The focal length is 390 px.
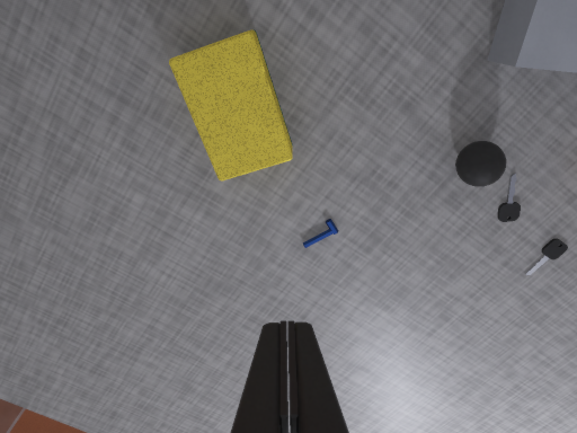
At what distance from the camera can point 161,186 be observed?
1.319 ft

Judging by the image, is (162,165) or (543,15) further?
(162,165)

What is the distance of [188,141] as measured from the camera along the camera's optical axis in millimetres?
380

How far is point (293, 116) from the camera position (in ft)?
1.211

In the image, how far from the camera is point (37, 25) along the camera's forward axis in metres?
0.335

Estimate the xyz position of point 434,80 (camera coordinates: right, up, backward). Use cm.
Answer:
(13.2, 12.3, -35.4)

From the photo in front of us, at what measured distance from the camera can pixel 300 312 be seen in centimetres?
47.6

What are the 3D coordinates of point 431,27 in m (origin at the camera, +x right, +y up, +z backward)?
(0.122, 0.161, -0.334)

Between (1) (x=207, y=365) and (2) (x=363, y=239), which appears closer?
(2) (x=363, y=239)

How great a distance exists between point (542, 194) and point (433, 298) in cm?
16.2

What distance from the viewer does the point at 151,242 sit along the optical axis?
43.2cm

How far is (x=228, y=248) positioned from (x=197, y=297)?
0.259 ft

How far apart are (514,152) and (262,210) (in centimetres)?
25.8

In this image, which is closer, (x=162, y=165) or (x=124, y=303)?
(x=162, y=165)

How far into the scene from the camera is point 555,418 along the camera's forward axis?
56.2 centimetres

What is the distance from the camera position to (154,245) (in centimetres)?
43.4

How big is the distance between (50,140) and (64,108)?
0.123 feet
